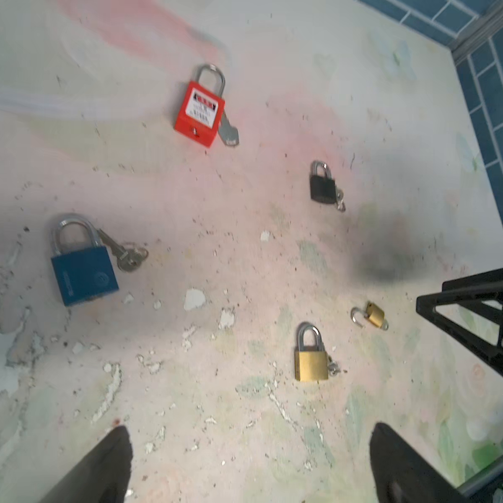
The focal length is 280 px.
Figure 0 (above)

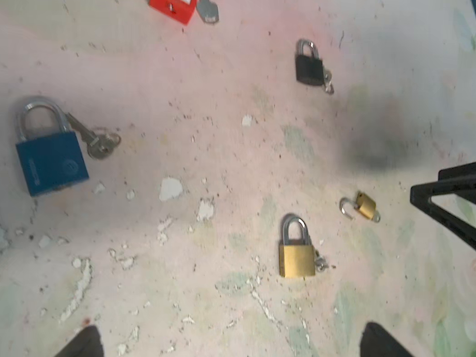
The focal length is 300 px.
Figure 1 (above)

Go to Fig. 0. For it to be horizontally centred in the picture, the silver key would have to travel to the right.
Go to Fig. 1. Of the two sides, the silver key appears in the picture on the left.
